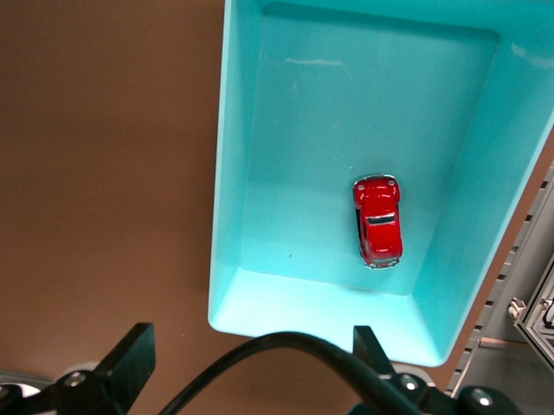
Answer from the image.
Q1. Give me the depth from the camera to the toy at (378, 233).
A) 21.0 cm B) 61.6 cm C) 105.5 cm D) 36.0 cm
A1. D)

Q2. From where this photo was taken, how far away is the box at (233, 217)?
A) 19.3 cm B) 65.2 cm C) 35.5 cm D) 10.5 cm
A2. C)

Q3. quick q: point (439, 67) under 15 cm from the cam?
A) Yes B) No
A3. B)

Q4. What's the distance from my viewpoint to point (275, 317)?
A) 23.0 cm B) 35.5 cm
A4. B)

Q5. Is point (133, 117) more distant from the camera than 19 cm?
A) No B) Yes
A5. B)

